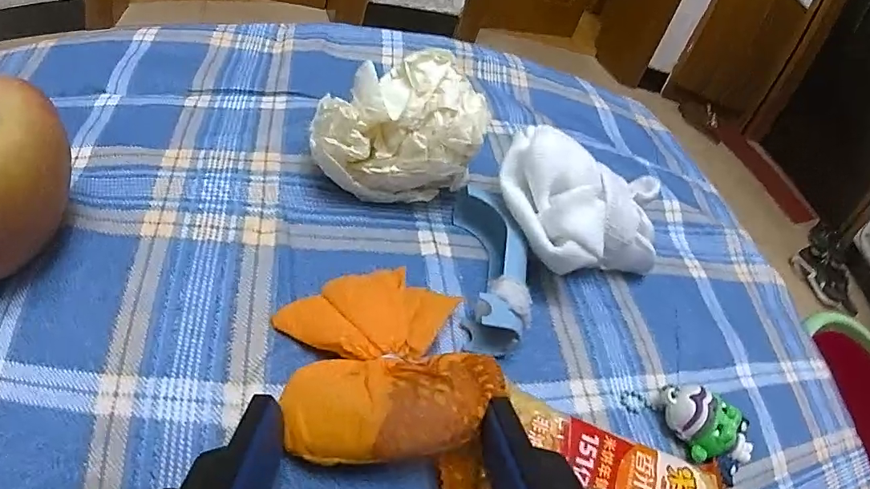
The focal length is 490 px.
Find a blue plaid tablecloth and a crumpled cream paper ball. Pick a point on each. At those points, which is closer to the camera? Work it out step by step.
Blue plaid tablecloth: at (72, 439), depth: about 10.9 cm
Crumpled cream paper ball: at (399, 136), depth: about 17.0 cm
Comparison: 10.9 < 17.0
Answer: blue plaid tablecloth
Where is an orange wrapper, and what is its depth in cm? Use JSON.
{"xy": [384, 421], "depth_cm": 11.4}
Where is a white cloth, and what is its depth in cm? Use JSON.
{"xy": [576, 211], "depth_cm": 16.2}
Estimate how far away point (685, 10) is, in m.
1.668
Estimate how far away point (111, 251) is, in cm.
15.0
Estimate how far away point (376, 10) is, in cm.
154.8
